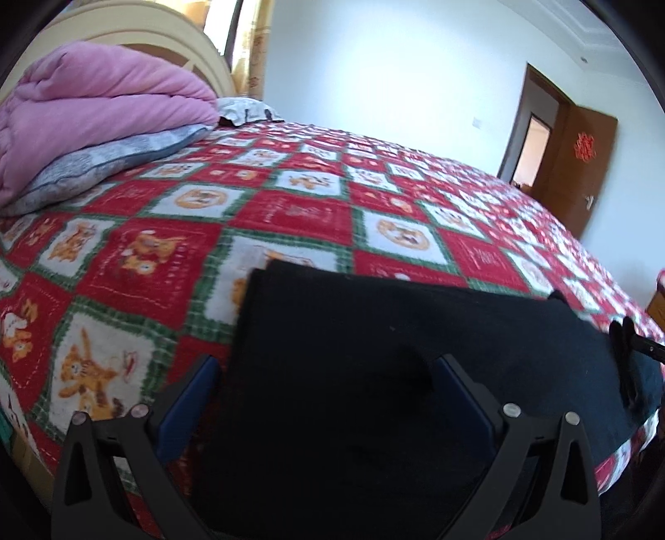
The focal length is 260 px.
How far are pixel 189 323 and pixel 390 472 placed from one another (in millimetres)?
118

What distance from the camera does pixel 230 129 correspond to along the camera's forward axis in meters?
0.66

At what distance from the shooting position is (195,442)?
77mm

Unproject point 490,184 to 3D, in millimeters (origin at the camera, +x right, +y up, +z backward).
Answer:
(790, 474, -959)

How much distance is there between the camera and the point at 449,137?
1932 mm

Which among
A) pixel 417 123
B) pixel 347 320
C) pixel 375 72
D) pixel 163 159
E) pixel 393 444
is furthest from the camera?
pixel 417 123

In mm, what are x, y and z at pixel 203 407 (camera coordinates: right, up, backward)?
(-47, -48, -83)

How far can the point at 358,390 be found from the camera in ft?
0.31

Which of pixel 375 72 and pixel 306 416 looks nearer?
pixel 306 416

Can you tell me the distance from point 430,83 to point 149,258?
2.56 m

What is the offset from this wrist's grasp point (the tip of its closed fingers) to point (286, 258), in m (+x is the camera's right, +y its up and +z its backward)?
(-0.025, 0.052, -0.038)

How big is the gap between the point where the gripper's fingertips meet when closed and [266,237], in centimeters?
9.5

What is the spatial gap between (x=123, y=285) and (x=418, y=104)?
251.0 centimetres

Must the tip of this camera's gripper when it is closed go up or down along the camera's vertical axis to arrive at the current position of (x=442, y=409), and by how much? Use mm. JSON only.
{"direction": "down", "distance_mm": 19}

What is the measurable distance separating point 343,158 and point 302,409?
52.2 cm

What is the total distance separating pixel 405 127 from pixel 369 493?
2499 millimetres

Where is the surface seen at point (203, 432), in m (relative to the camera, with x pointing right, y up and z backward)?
(-0.048, -0.059, -0.080)

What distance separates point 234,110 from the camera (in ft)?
2.30

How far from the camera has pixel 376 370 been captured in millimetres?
99

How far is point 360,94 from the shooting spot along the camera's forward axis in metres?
1.76

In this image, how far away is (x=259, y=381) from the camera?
0.299 ft

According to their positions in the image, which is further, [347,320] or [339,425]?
[347,320]

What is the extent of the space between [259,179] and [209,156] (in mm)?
189

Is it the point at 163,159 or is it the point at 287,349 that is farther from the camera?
the point at 163,159

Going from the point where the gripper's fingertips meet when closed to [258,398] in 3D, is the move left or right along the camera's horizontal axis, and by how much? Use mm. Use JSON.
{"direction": "left", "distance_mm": 25}

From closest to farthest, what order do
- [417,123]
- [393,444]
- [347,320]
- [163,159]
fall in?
[393,444]
[347,320]
[163,159]
[417,123]

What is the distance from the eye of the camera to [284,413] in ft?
0.28
